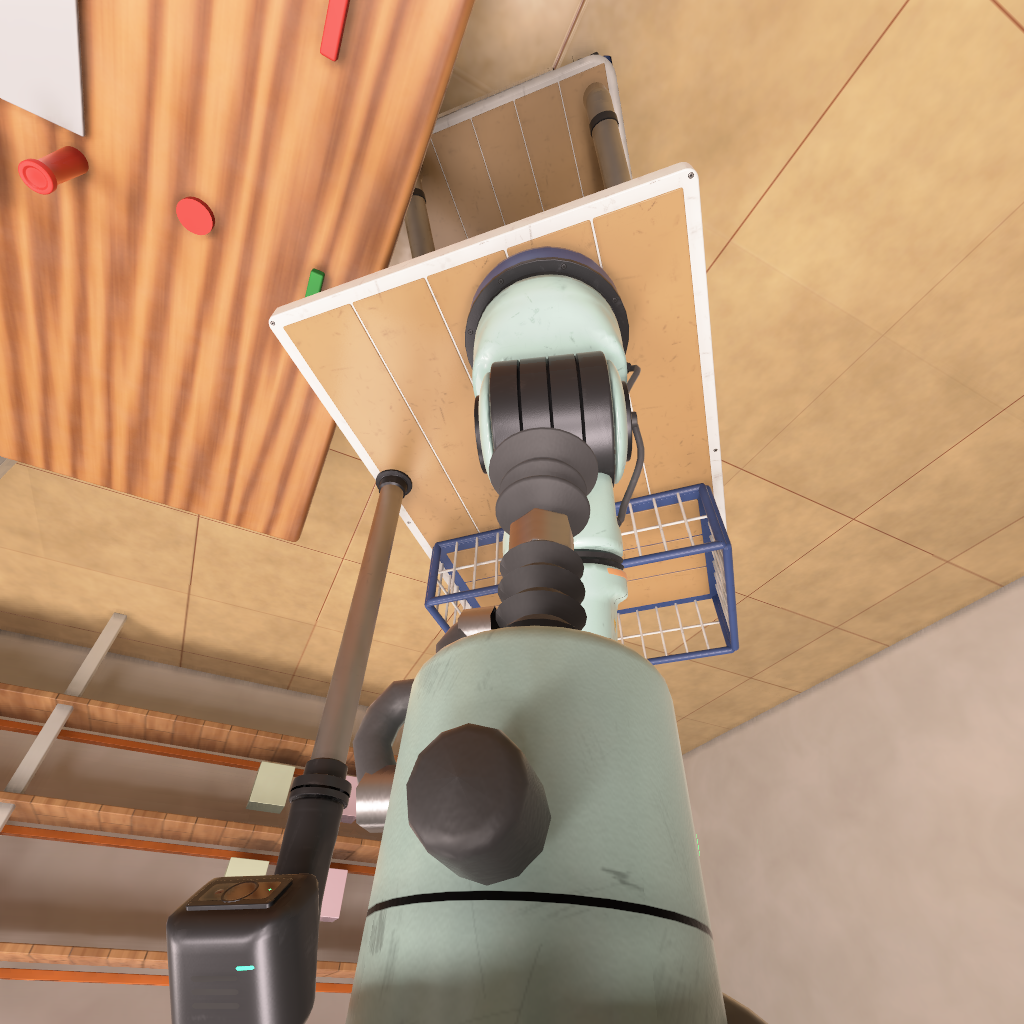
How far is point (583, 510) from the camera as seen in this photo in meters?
0.11

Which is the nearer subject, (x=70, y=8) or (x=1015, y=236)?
(x=70, y=8)

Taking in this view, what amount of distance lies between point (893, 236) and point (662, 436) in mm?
1267

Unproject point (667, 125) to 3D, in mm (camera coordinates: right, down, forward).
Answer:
(365, -907, 1274)

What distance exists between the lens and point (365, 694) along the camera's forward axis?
3.36m

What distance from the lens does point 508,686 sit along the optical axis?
0.07 meters

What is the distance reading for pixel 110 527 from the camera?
7.501 feet

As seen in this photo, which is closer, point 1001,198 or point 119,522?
point 1001,198

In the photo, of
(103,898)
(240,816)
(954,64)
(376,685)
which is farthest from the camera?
(376,685)

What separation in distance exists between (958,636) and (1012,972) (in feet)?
4.30

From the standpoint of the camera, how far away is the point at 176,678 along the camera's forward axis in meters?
3.09

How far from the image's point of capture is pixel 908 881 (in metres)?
2.49

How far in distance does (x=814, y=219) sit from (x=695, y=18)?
560mm

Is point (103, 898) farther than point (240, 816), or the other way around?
point (240, 816)

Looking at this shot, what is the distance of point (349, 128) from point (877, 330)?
1.63m

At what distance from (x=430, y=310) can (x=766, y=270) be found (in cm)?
129.6

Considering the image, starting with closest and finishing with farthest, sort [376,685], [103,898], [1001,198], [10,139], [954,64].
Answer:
[10,139]
[954,64]
[1001,198]
[103,898]
[376,685]

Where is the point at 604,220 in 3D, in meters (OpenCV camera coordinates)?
(0.090, -0.283, 0.527)

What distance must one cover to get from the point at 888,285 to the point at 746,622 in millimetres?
1718

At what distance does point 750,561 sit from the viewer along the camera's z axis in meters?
2.41

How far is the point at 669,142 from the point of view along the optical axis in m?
1.30

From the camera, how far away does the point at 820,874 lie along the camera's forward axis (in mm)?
2855

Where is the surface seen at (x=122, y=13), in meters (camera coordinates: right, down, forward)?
(-0.413, -0.529, 0.576)
